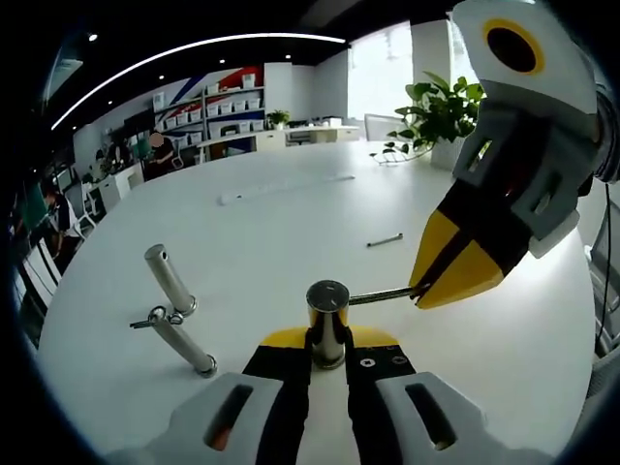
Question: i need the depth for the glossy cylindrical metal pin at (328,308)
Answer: approximately 8.6 cm

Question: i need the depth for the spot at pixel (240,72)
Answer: approximately 359.9 cm

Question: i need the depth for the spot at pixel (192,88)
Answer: approximately 328.5 cm

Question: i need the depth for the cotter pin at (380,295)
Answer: approximately 9.6 cm

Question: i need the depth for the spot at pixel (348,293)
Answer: approximately 9.3 cm

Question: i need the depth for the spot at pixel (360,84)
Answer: approximately 316.0 cm

